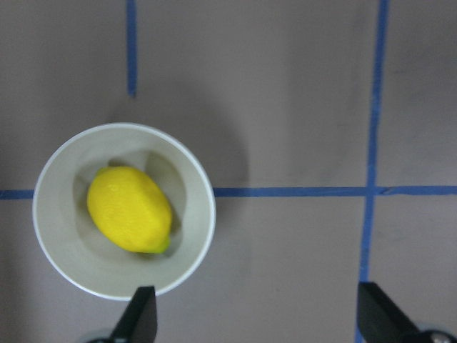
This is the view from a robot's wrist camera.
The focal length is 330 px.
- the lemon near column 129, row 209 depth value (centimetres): 29
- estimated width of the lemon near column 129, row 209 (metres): 0.07
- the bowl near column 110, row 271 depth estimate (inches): 12
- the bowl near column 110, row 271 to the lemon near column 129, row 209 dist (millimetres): 69
